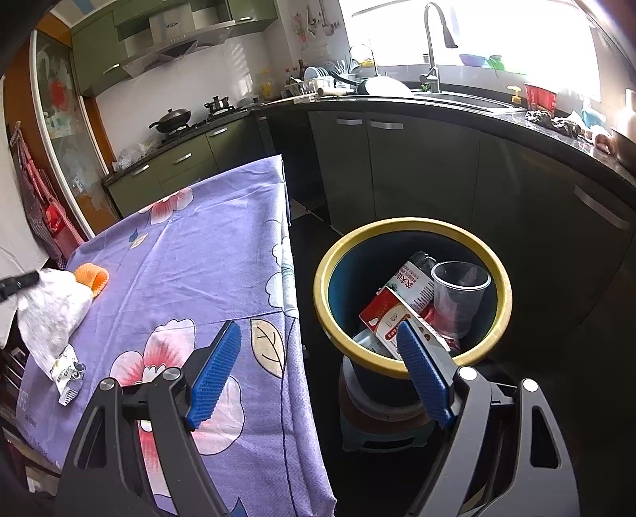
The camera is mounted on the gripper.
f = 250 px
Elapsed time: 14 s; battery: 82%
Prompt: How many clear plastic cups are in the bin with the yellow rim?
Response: One

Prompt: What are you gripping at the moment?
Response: Nothing

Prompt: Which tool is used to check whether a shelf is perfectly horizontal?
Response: A spirit level

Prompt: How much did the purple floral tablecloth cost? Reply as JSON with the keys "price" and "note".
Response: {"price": null, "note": "The photo doesn't show what the tablecloth cost, so I can't tell."}

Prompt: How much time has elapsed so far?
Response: 14 s

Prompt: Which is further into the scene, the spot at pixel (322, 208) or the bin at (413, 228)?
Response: The spot at pixel (322, 208)

